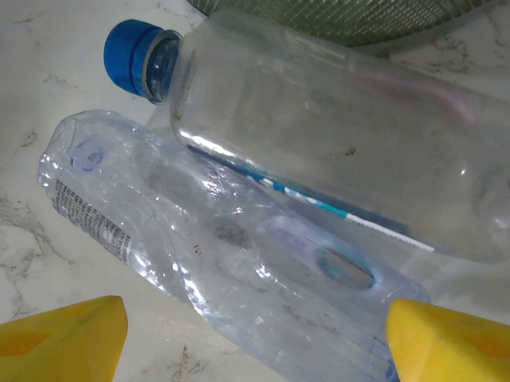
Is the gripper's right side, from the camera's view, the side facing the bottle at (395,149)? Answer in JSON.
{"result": "yes"}
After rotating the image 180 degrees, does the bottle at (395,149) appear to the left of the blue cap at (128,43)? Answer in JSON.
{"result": "yes"}
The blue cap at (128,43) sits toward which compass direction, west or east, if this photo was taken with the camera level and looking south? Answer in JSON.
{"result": "east"}
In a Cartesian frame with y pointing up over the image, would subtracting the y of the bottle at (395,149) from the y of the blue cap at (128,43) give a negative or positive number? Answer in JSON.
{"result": "positive"}
